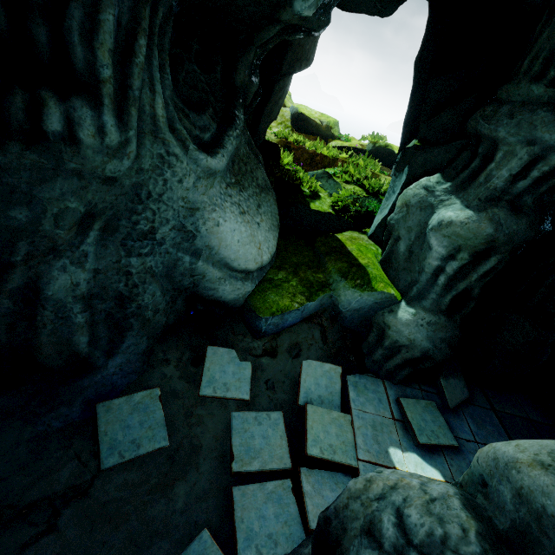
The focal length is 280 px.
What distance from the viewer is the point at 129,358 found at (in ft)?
12.9

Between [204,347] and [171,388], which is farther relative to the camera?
[204,347]

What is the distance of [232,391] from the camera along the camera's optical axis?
4.34 meters

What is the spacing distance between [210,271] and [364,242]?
12.6 ft

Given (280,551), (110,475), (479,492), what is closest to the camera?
(479,492)

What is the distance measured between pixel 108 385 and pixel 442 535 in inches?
155

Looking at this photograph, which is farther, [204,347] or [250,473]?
[204,347]

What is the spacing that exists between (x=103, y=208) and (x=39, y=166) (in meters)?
0.71

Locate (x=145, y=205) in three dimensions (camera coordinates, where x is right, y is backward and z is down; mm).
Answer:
(-1594, -3344, -862)

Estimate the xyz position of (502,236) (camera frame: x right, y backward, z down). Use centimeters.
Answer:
(335, -413, -61)

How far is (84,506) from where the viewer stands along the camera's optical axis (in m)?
3.06

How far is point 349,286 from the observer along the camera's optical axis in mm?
4965

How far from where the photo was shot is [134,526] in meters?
3.07

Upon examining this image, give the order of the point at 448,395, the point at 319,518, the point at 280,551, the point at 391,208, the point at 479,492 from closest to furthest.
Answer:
the point at 479,492
the point at 319,518
the point at 280,551
the point at 448,395
the point at 391,208

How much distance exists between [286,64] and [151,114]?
5.60m

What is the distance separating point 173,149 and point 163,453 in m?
3.83

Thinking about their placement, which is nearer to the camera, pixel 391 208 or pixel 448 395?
pixel 448 395

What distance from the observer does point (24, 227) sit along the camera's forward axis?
2.43m

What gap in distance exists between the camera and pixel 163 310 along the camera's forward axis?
4188mm

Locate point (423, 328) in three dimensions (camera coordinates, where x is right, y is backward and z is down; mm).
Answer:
(2528, -4801, 878)

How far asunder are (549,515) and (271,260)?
4447 mm

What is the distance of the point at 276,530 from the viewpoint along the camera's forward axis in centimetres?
315

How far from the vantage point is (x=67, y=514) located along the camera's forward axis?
2.97m
